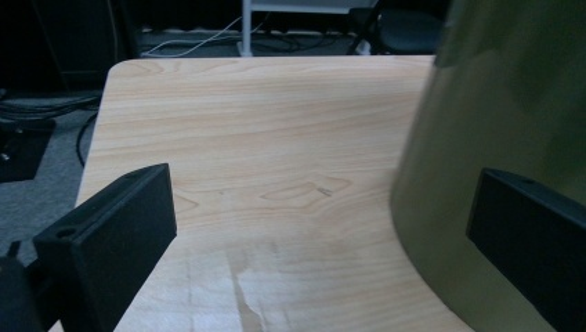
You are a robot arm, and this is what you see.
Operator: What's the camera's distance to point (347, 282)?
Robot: 6.0 inches
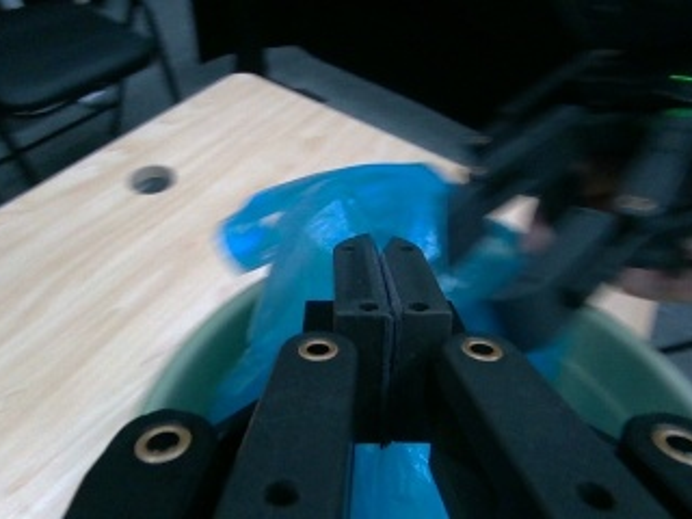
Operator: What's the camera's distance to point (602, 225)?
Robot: 5.0 inches
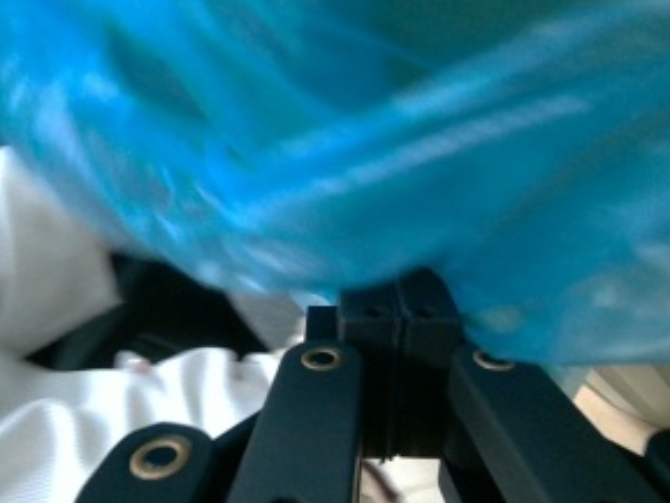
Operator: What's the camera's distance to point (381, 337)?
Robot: 3.1 inches
